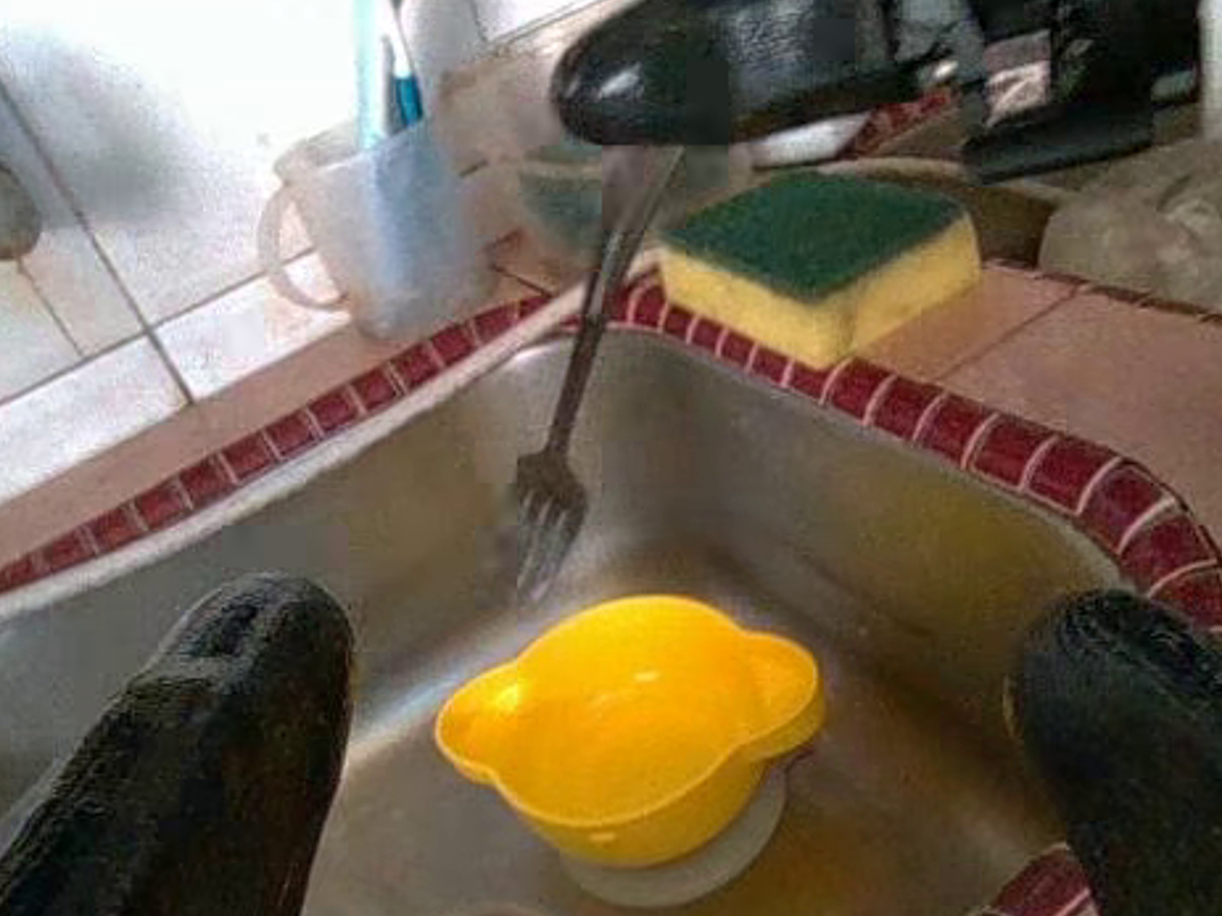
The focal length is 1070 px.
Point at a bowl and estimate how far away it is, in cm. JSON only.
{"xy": [632, 721], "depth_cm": 41.6}
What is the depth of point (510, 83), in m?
0.39
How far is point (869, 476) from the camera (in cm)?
32.9
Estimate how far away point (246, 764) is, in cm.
7.6
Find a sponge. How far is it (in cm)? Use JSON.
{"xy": [814, 252], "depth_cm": 34.3}
